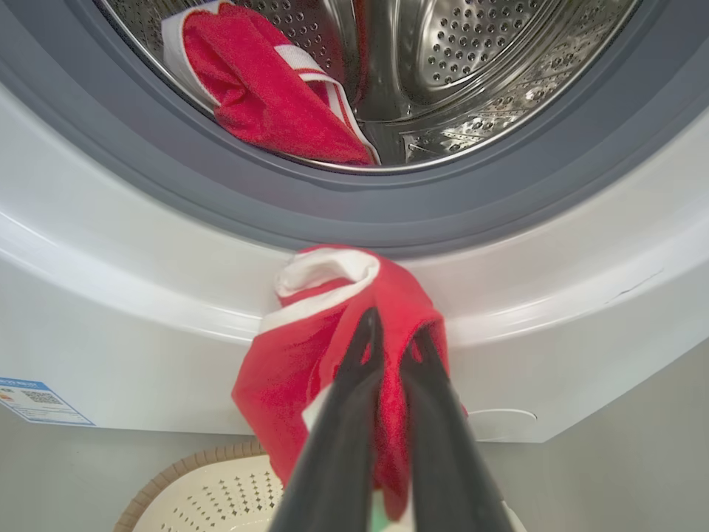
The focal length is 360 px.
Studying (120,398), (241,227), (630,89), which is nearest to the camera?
(630,89)

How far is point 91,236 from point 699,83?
0.310 meters

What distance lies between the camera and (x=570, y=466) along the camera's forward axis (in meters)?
0.446

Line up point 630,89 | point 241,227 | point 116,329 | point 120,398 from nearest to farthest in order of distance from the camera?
point 630,89, point 241,227, point 116,329, point 120,398

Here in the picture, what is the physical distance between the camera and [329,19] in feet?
1.336

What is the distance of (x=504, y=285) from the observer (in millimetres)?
237

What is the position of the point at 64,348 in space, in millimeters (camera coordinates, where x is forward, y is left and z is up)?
(296, 225, -64)

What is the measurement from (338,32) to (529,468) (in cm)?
58.5

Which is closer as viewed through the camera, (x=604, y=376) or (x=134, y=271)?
(x=134, y=271)

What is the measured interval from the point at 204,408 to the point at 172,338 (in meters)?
0.127

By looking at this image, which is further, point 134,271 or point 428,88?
point 428,88

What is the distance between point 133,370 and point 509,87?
1.657 ft

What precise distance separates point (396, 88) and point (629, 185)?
353 mm

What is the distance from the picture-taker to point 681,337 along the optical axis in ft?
0.825

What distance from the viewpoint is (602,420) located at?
48.6 cm

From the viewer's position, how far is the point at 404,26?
1.342 ft

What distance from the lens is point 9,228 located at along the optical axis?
0.204 metres

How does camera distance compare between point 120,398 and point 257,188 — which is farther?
point 120,398

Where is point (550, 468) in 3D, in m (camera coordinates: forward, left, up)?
(0.443, -0.251, -0.261)

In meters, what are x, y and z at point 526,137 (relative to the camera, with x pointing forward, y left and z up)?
(0.200, -0.100, 0.075)

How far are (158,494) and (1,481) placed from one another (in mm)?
231

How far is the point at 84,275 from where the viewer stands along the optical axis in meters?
0.229

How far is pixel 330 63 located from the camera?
443mm
